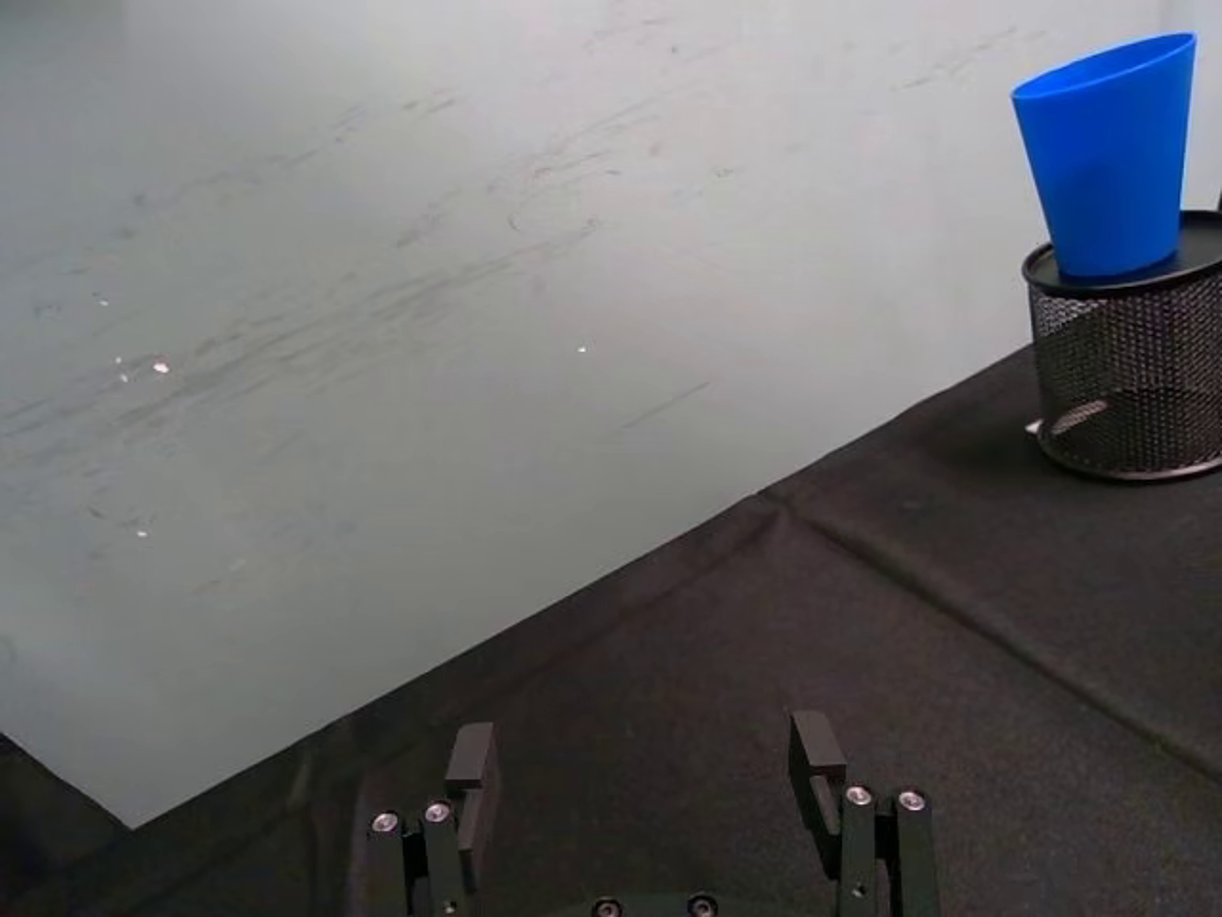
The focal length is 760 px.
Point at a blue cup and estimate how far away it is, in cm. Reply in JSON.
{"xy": [1104, 115], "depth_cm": 28.6}
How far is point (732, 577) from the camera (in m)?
0.389
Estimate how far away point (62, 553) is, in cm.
61.3
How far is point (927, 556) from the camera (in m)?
0.348
